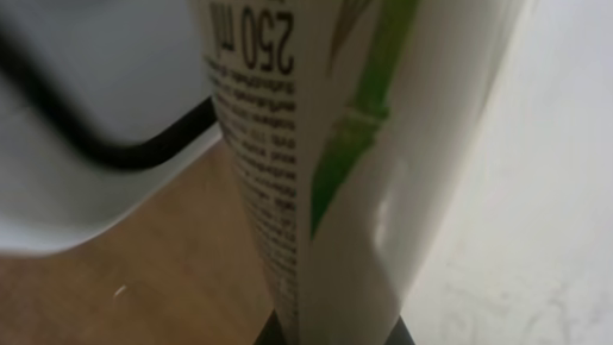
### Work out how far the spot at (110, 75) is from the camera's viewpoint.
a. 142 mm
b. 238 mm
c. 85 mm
c

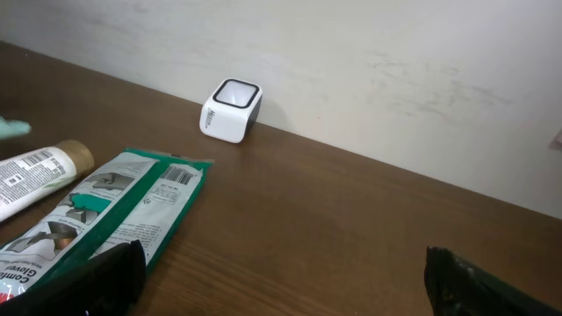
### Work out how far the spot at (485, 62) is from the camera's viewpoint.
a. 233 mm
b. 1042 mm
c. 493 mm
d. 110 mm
c

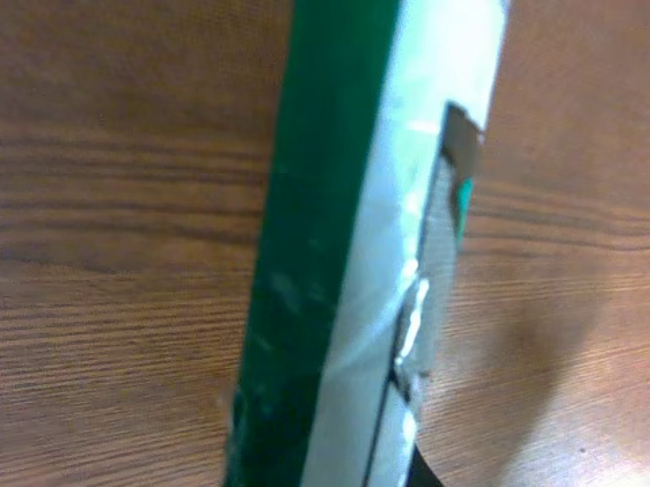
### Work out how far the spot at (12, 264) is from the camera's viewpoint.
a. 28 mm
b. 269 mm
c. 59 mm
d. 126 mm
d

